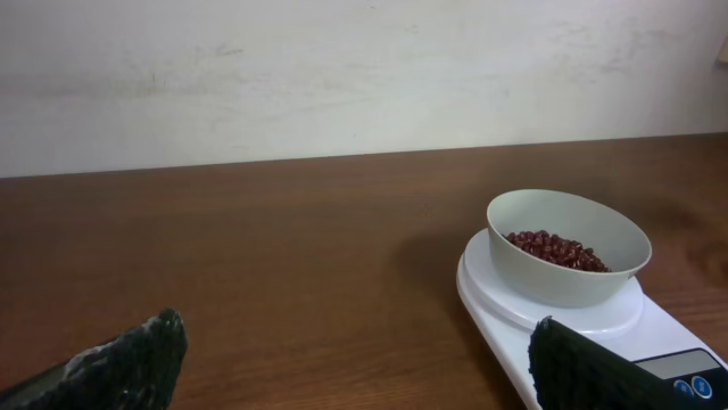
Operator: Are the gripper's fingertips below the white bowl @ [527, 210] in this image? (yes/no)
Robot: Yes.
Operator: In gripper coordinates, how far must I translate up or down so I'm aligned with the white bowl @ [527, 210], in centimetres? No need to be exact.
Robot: It's 8 centimetres down in the gripper's frame.
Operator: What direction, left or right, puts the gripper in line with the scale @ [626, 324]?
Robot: Should be right.
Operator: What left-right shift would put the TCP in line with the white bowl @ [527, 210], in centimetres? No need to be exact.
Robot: Close to 15 centimetres right.
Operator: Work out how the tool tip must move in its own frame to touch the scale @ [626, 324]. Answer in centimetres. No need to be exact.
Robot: Move 19 centimetres right, 12 centimetres down and 13 centimetres forward.
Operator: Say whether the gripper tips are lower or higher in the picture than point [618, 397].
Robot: In the picture, the gripper tips appear higher than point [618, 397].
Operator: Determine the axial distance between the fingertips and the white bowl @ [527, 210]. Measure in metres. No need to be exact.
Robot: 0.24 metres forward.
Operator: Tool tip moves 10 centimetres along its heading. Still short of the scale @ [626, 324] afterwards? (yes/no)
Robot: Yes
